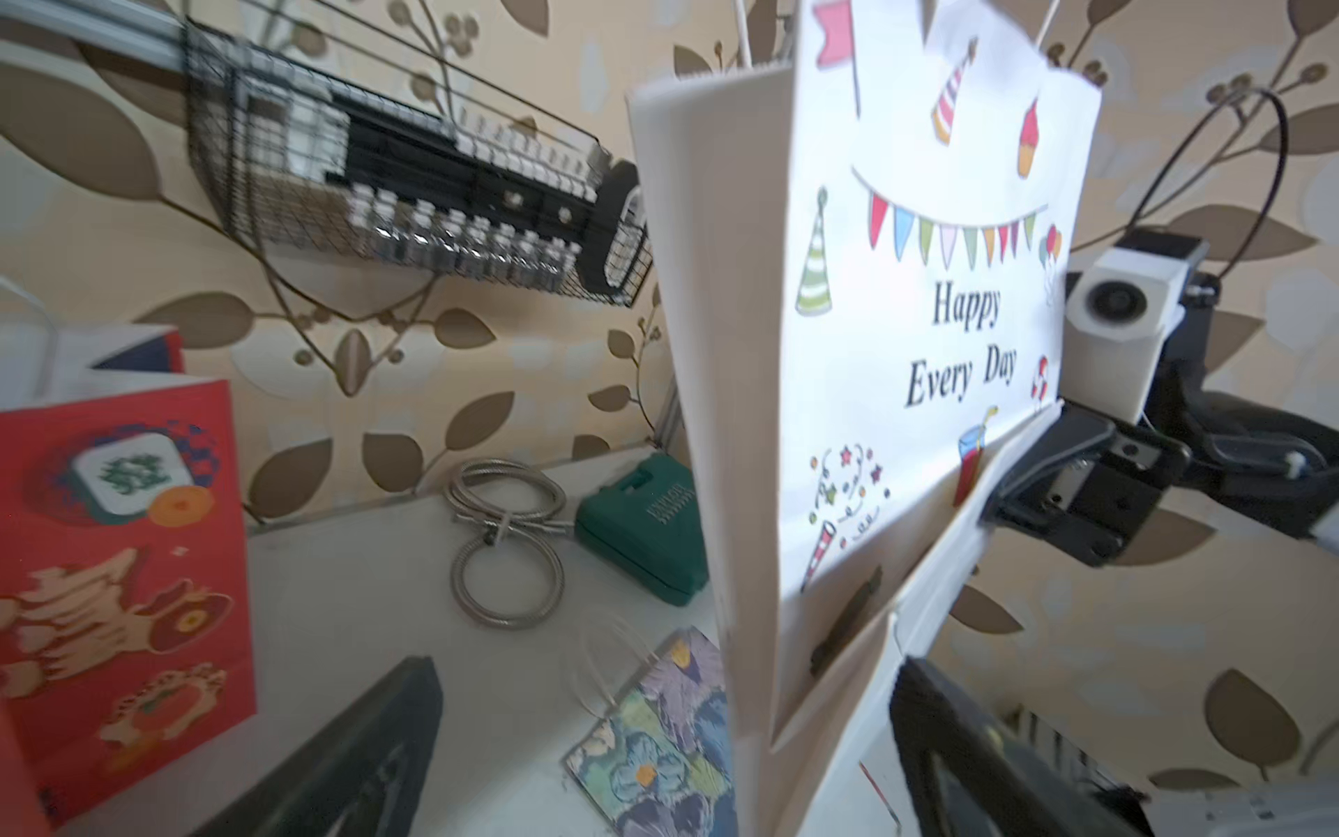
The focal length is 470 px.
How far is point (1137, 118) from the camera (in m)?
0.55
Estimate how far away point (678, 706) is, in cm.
48.1
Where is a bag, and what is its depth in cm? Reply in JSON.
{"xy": [123, 538], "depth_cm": 25.2}
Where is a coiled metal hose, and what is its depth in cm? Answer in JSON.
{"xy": [527, 524], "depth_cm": 60.9}
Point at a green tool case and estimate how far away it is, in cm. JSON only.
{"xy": [639, 524], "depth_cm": 63.0}
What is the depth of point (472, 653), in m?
0.46
